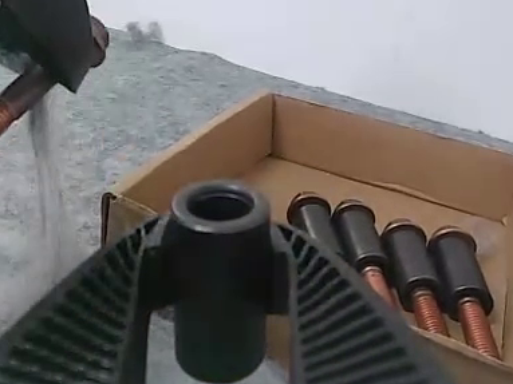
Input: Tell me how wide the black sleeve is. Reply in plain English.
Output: Probably around 2.0 centimetres.
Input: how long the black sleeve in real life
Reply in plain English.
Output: About 3.9 centimetres.
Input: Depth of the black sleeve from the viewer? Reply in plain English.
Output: It's roughly 11.0 centimetres from the lens.
